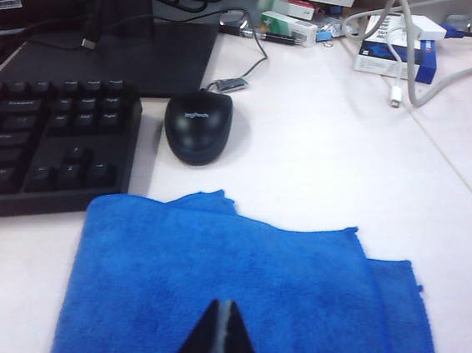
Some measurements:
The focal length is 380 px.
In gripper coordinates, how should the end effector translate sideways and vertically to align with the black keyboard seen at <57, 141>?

15 cm to the left and 6 cm down.

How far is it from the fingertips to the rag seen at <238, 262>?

13 cm.

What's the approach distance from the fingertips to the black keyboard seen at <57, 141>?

20 cm.

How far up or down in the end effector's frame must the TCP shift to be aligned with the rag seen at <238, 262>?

8 cm down.

